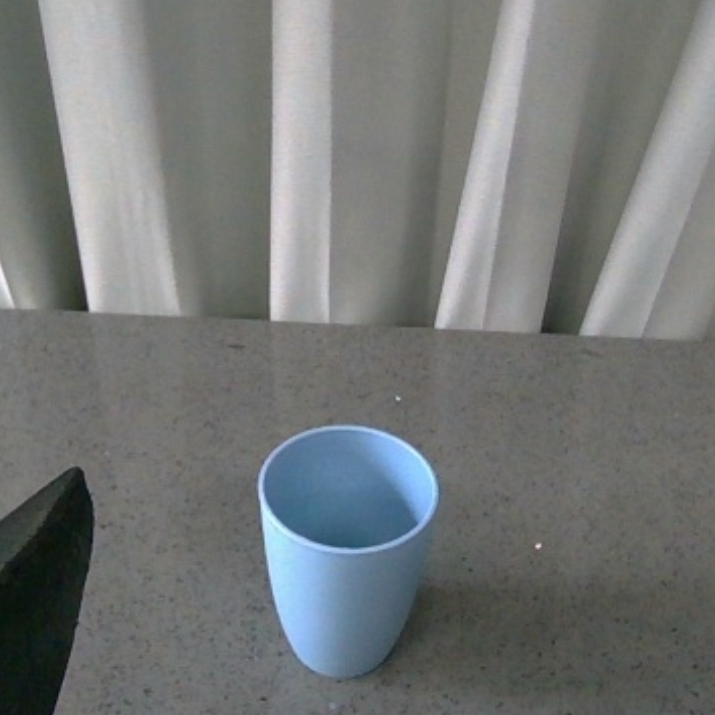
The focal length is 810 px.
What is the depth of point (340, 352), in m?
0.616
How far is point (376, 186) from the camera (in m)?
0.589
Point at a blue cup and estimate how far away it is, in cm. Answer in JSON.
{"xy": [348, 489], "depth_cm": 39.0}
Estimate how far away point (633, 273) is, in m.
0.604
